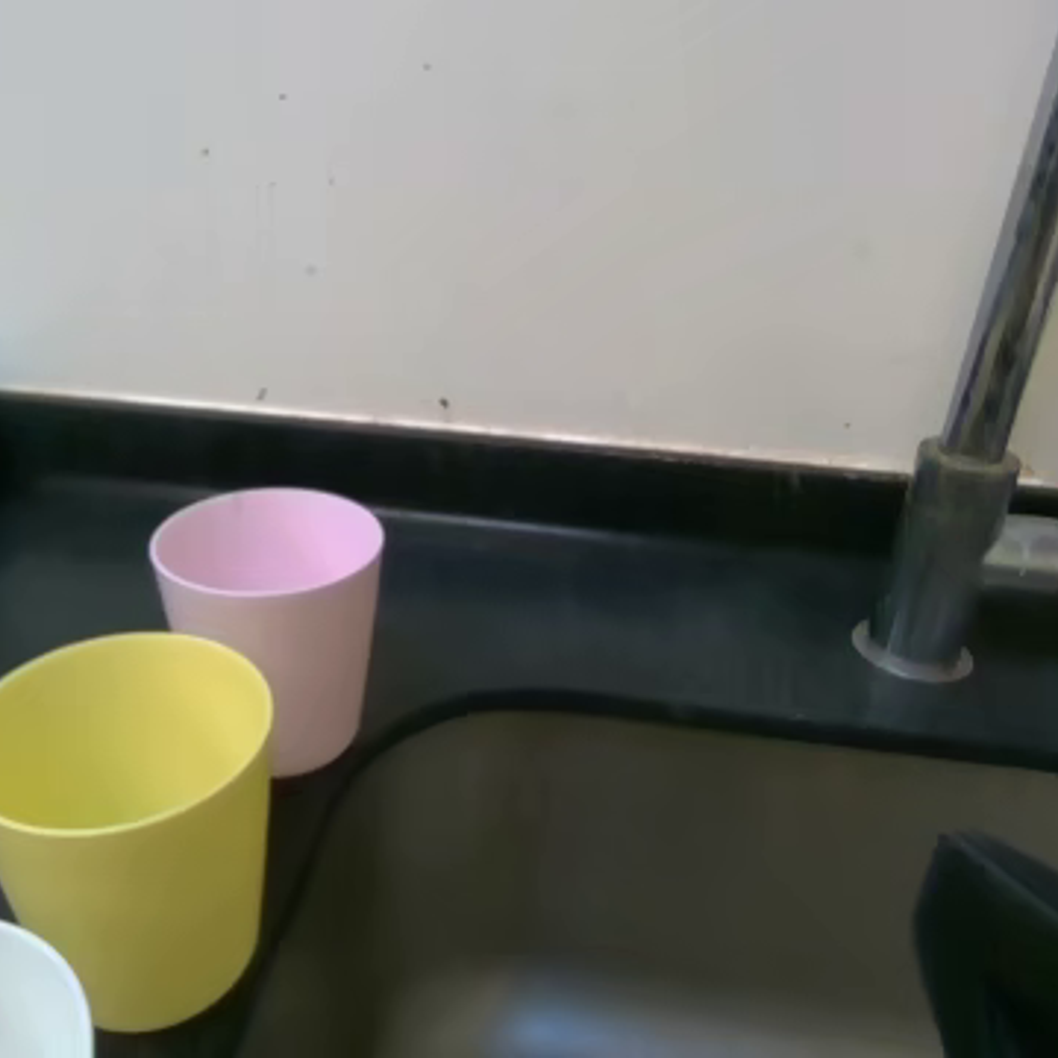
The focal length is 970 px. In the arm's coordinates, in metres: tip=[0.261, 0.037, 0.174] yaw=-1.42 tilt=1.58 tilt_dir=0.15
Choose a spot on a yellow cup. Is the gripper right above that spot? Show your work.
Yellow cup: pixel (110, 774)
Spot straight below the gripper: below the image
Error right in the image ~ -0.101 m
Error up in the image ~ 0.134 m
Image right, in the arm's axes = (cos(yaw), sin(yaw)) = (cos(-1.42), sin(-1.42)) = (0.150, -0.989)
Image up, in the arm's axes = (-sin(yaw), cos(yaw)) = (0.989, 0.150)
Move = error right * image right + error up * image up = -0.101 * (0.150, -0.989) + 0.134 * (0.989, 0.150) = (0.117, 0.120) m
New position = tip + move = (0.261, 0.037) + (0.117, 0.120) = (0.378, 0.157) m
Length of the move = sqrt(0.117**2 + 0.120**2) = 0.168 m
Lined up (within 0.02 m)? 0.168 >= 0.02, so no
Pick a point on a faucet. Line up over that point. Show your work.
Faucet: pixel (968, 548)
Spot straight below the gripper: below the image
Error right in the image ~ 0.194 m
Error up in the image ~ 0.259 m
Image right, in the arm's axes = (cos(yaw), sin(yaw)) = (cos(-1.42), sin(-1.42)) = (0.150, -0.989)
Image up, in the arm's axes = (-sin(yaw), cos(yaw)) = (0.989, 0.150)
Move = error right * image right + error up * image up = 0.194 * (0.150, -0.989) + 0.259 * (0.989, 0.150) = (0.285, -0.153) m
New position = tip + move = (0.261, 0.037) + (0.285, -0.153) = (0.546, -0.116) m
Length of the move = sqrt(0.285**2 + (-0.153)**2) = 0.323 m
Lined up to begin with (within 0.02 m)? 0.323 >= 0.02, so no
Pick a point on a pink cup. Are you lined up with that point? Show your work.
Pink cup: pixel (268, 553)
Spot straight below the gripper: below the image
Error right in the image ~ -0.076 m
Error up in the image ~ 0.243 m
Image right, in the arm's axes = (cos(yaw), sin(yaw)) = (cos(-1.42), sin(-1.42)) = (0.150, -0.989)
Image up, in the arm's axes = (-sin(yaw), cos(yaw)) = (0.989, 0.150)
Move = error right * image right + error up * image up = -0.076 * (0.150, -0.989) + 0.243 * (0.989, 0.150) = (0.229, 0.112) m
New position = tip + move = (0.261, 0.037) + (0.229, 0.112) = (0.490, 0.149) m
Length of the move = sqrt(0.229**2 + 0.112**2) = 0.255 m
Lined up (within 0.02 m)? 0.255 >= 0.02, so no
